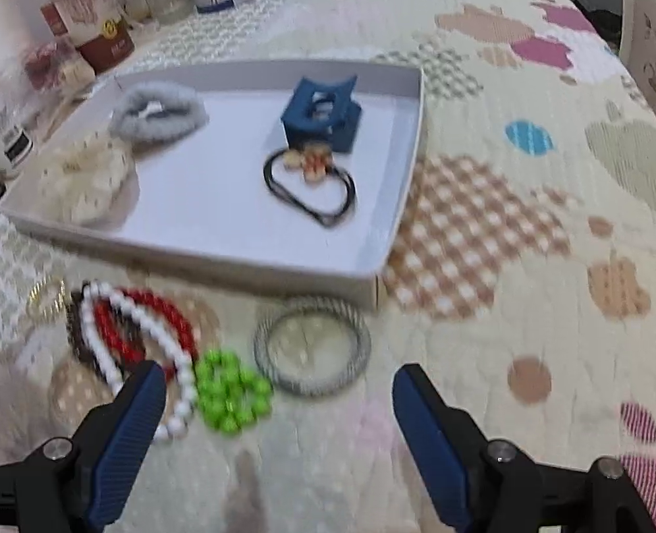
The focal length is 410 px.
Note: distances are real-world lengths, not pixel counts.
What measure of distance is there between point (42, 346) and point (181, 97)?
0.23 meters

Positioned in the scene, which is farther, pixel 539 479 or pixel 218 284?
pixel 218 284

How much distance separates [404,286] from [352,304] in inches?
1.27

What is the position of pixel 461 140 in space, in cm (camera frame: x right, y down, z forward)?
(10.4, -9.5, 28.7)

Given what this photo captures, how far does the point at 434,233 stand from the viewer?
24.2cm

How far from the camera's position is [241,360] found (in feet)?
0.69

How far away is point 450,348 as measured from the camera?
0.20m

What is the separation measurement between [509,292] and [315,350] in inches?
4.48

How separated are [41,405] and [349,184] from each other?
24.9cm

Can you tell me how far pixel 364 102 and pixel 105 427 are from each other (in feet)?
1.03

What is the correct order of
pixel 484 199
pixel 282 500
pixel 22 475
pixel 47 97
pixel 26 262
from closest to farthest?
pixel 22 475 < pixel 282 500 < pixel 484 199 < pixel 26 262 < pixel 47 97

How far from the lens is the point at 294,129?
27.6 cm

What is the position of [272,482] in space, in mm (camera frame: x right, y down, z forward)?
(-24, 103, 171)

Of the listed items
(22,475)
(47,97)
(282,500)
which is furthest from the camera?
(47,97)

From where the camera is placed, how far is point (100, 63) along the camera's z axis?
0.46 meters

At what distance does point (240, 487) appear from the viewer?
0.17m

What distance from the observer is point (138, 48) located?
49.8 cm

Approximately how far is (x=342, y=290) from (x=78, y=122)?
34.2 cm

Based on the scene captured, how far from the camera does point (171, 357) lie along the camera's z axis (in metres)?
0.20

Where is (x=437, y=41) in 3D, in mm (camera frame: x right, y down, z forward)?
(127, -245, 383)

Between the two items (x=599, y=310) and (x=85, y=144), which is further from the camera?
(x=85, y=144)

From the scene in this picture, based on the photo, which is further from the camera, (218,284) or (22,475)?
(218,284)

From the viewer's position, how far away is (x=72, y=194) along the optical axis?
26.1 centimetres
